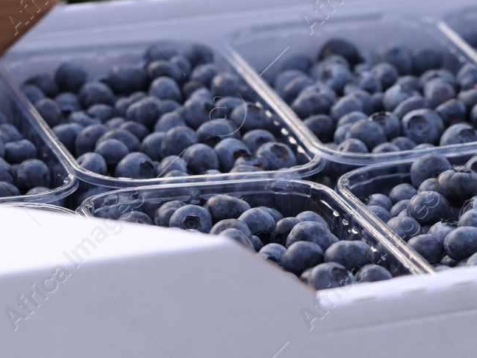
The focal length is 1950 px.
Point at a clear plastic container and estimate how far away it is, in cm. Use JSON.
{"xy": [268, 196], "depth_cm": 74.0}
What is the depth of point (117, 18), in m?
0.876
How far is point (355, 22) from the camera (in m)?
0.897
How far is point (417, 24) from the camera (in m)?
0.897
